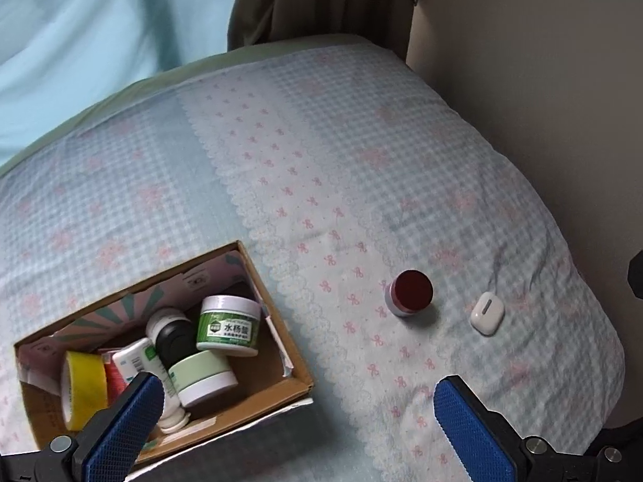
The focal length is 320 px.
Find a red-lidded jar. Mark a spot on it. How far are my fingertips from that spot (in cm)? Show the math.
Where the fingertips would meet: at (300, 370), depth ≈ 13.1 cm
Red-lidded jar: at (410, 291), depth ≈ 37.2 cm
Ahead = object depth - fingertip depth = 37.2 - 13.1 = 24.1 cm
Right of the fingertips ≈ 13.2 cm
Down from the fingertips ≈ -2.9 cm
Straight-line distance = √(ahead² + right² + down²) = √(24.1² + 13.2² + (-2.9)²) = 27.6 cm
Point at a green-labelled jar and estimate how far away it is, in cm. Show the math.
Location: (228, 325)
Opposite edges: (198, 320), (258, 328)
Span in the image = √((258 - 198)² + (328 - 320)²) = 61 px
Physical span ≈ 6.5 cm
Distance = focal length × physical span / span in the image = 320 × 6.5 / 61 = 34.1 cm
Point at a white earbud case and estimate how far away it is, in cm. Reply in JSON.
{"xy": [487, 312], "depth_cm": 38.4}
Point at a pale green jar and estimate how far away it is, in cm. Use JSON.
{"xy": [202, 378], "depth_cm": 30.3}
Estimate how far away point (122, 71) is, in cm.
63.9
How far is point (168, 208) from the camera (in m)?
0.432
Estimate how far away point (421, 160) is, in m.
0.482
